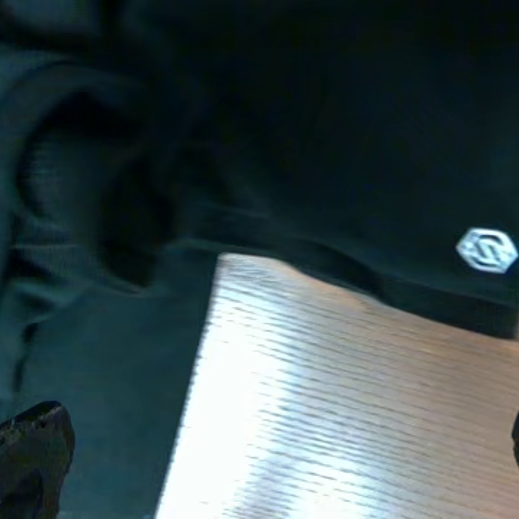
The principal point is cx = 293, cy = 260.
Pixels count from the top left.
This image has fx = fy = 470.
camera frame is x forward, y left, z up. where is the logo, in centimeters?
18.0, -7.4, 0.3
